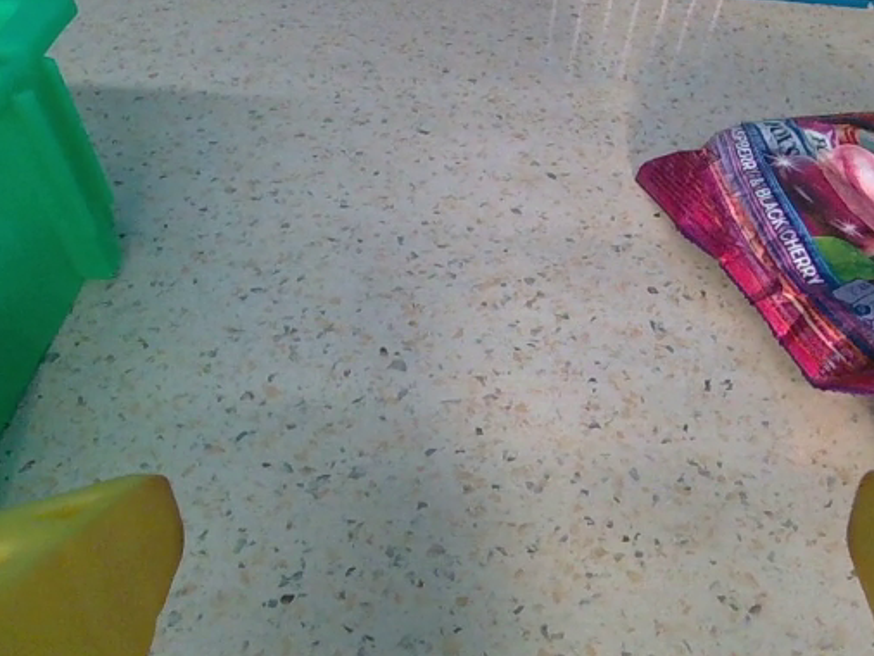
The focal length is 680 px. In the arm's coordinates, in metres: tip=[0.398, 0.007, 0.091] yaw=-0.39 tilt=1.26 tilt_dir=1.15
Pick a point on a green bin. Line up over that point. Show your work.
Green bin: at (30, 201)
Going straight down, the gripper lands: below the picture
Error right in the picture ~ -0.123 m
Error up in the picture ~ 0.093 m
Picture right, in the arm's axes = (cos(yaw), sin(yaw)) = (cos(-0.39), sin(-0.39)) = (0.925, -0.380)
Picture up, in the arm's axes = (-sin(yaw), cos(yaw)) = (0.380, 0.925)
Move = error right * picture right + error up * picture up = -0.123 * (0.925, -0.380) + 0.093 * (0.380, 0.925) = (-0.078, 0.133) m
New position = tip + move = (0.398, 0.007) + (-0.078, 0.133) = (0.320, 0.140) m
Distance to move = sqrt((-0.078)**2 + 0.133**2) = 0.154 m
Lined up before moving (within 0.02 m)? 0.154 >= 0.02, so no
